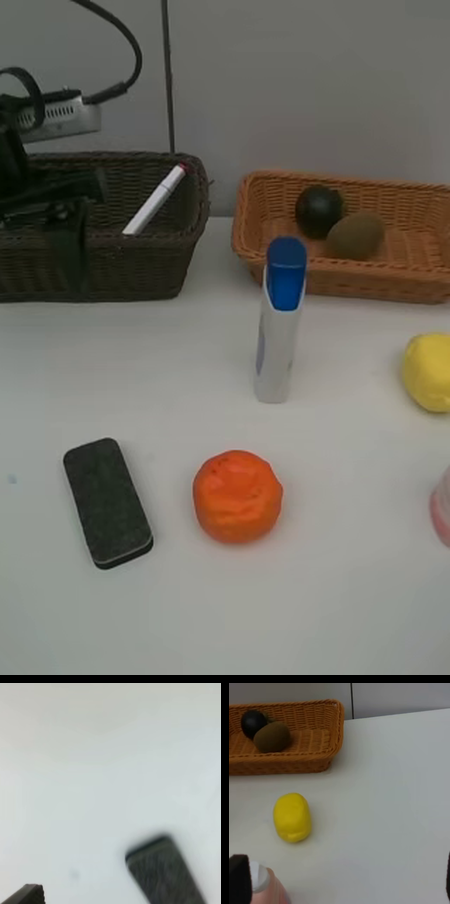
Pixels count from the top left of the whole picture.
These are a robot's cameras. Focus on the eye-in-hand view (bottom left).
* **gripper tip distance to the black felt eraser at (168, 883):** 0.17 m
